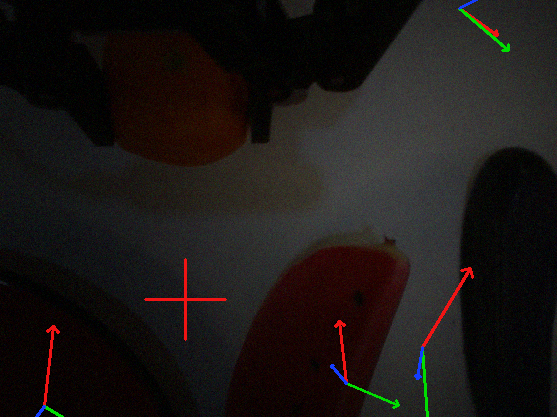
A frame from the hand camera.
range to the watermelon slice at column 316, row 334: 21.9 centimetres.
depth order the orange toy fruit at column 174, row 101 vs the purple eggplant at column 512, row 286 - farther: The purple eggplant.
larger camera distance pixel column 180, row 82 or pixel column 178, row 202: Pixel column 178, row 202.
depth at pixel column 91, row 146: 24.7 centimetres.
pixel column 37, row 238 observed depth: 24.5 centimetres.
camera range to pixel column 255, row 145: 26.4 centimetres.
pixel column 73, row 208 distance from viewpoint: 24.8 centimetres.
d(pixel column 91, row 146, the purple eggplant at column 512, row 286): 21.5 centimetres.
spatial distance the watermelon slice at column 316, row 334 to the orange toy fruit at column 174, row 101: 11.4 centimetres.
